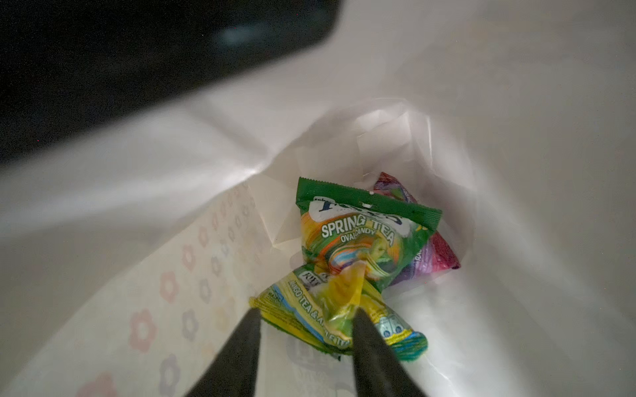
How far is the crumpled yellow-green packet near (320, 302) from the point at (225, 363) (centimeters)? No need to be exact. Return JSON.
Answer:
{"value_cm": 10}
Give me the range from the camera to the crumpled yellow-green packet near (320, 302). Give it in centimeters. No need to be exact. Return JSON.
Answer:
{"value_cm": 16}
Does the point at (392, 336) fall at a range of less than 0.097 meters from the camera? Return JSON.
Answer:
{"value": false}
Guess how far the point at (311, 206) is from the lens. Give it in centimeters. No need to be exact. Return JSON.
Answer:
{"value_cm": 21}
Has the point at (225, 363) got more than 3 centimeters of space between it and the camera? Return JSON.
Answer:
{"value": true}
